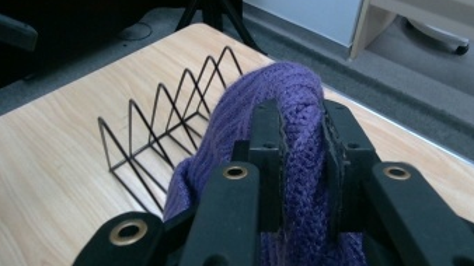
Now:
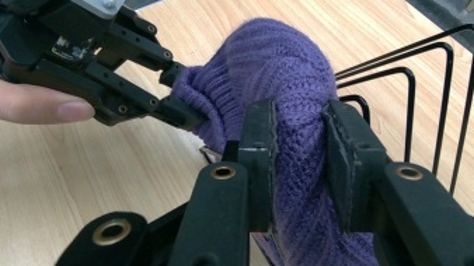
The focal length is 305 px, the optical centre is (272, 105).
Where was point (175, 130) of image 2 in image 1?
[90, 163]
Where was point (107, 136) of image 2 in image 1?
[33, 177]
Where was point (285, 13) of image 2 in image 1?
[171, 73]
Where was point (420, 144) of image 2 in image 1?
hidden
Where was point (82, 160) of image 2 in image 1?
[12, 197]
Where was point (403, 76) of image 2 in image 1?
hidden
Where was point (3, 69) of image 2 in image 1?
out of view
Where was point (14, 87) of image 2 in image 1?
out of view
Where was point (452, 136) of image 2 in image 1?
hidden
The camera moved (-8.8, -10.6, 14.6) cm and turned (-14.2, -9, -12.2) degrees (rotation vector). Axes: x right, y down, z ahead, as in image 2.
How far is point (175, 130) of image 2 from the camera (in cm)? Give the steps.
Same point in image 1: (90, 163)
Lens distortion: small
Corrected for the turn = (90, 163) rotated by (14.2, 9, 12.2) degrees = (150, 54)
Parallax in y = 54 - 130 = -76 px
Pixels from centre = 54 - 105 = -51 px
Depth = (focal length * move down - pixels from centre * move ahead) / parallax = (305 * (-10.6) - (-51) * 14.6) / (-76) = (-3233 - (-744.6)) / (-76) = -2488.4 / (-76) = 32.7 cm
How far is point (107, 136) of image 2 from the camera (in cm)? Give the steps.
Same point in image 1: (33, 177)
Lens distortion: small
Corrected for the turn = (33, 177) rotated by (14.2, 9, 12.2) degrees = (103, 56)
Parallax in y = 56 - 136 = -80 px
Pixels from centre = 56 - 105 = -49 px
Depth = (focal length * move down - pixels from centre * move ahead) / parallax = (305 * (-10.6) - (-49) * 14.6) / (-80) = (-3233 - (-715.4)) / (-80) = -2517.6 / (-80) = 31.5 cm
